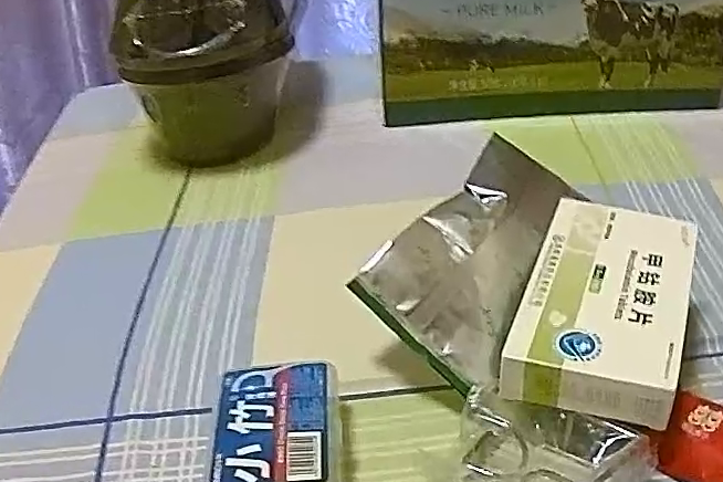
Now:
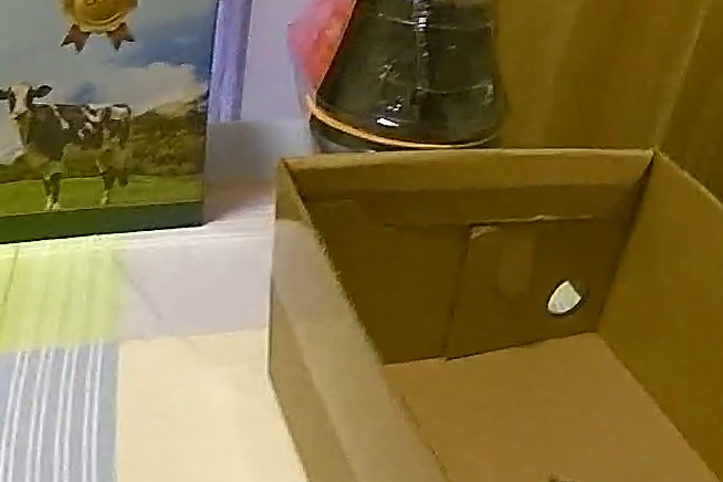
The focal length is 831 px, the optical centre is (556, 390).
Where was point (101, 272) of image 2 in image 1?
[658, 135]
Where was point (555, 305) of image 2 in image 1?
out of view
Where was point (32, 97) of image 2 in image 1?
out of view
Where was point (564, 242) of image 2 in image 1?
out of view
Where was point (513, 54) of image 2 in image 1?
out of view
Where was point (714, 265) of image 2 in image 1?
out of view
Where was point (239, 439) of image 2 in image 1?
out of view
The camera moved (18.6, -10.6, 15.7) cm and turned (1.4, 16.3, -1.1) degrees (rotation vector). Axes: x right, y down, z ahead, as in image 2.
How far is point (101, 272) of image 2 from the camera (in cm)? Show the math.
In image 1: (658, 135)
Lens distortion: too large to triangulate
Estimated depth ≈ 44.7 cm
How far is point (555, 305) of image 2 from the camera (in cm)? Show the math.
In image 1: out of view, so can't triangulate
Estimated depth ≈ 49.2 cm
